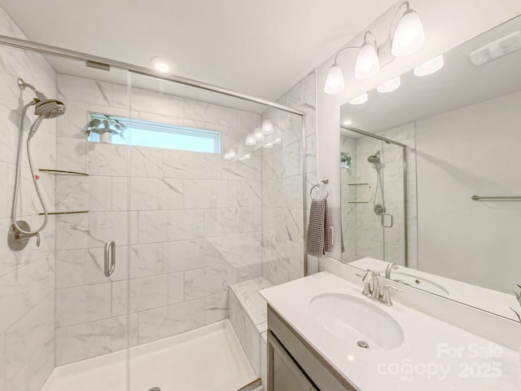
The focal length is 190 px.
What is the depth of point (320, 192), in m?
1.457
